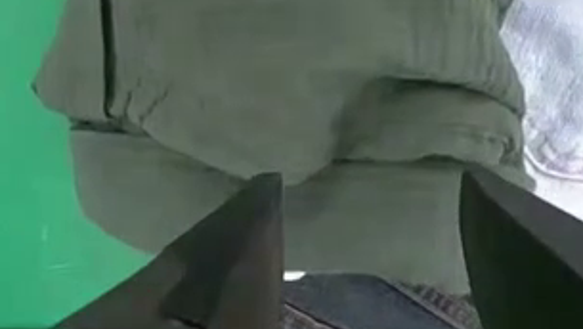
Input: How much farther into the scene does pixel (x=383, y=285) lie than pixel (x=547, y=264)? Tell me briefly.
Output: About 0.222 m further away.
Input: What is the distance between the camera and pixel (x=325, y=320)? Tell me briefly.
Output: Maybe 0.306 m.
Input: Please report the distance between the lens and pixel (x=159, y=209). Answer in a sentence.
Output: I'd estimate 0.225 m.
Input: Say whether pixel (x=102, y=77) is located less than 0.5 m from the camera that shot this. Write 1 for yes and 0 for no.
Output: 1
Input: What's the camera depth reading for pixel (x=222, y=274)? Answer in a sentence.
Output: It's roughly 0.070 m from the lens.
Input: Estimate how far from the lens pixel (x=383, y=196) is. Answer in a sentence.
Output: Pixel (x=383, y=196) sits about 0.190 m away.
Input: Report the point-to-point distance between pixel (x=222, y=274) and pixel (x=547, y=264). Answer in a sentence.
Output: My estimate is 0.040 m.
